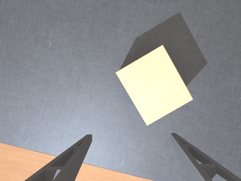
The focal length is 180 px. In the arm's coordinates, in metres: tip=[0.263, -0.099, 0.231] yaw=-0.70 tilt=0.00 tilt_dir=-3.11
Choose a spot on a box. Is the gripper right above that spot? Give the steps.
Box: pixel (154, 85)
Spot straight below the gripper: (131, 98)
Gap right in the picture ≈ 0.035 m
Gap up in the picture ≈ 0.031 m
Picture right, in the arm's axes = (cos(yaw), sin(yaw)) = (cos(-0.70), sin(-0.70)) = (0.765, -0.644)
Picture up, in the arm's axes = (-sin(yaw), cos(yaw)) = (0.644, 0.765)
Move = gap right · picture right + gap up · picture up = 0.035 · (0.765, -0.644) + 0.031 · (0.644, 0.765) = (0.047, 0.001) m
New position = tip + move = (0.263, -0.099) + (0.047, 0.001) = (0.310, -0.098) m
Length of the move = √(0.047² + 0.001²) = 0.047 m
Lined up (within 0.02 m)? 0.047 ≥ 0.02, so no
